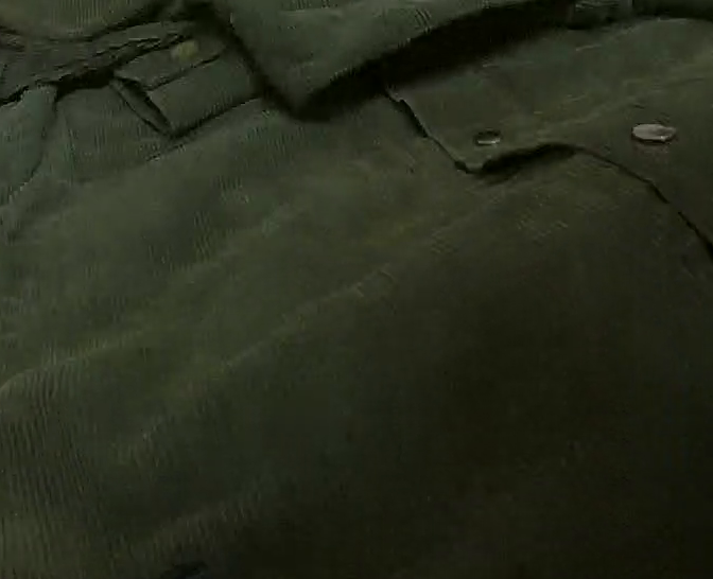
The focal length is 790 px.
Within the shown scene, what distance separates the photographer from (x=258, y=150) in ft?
1.097

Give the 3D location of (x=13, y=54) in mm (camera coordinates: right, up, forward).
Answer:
(-192, 131, 395)

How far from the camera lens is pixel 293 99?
35.4cm

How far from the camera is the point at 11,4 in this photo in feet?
1.332

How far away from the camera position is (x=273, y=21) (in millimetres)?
359

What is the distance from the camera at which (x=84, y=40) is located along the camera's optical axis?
0.388 metres

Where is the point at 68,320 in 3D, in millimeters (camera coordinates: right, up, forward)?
(-99, -9, 259)

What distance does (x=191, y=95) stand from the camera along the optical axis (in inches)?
14.36

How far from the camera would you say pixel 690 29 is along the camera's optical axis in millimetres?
387

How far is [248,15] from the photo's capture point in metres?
0.362

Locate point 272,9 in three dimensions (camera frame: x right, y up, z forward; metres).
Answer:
(-0.043, 0.134, 0.362)

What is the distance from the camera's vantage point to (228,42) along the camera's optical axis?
1.235 ft
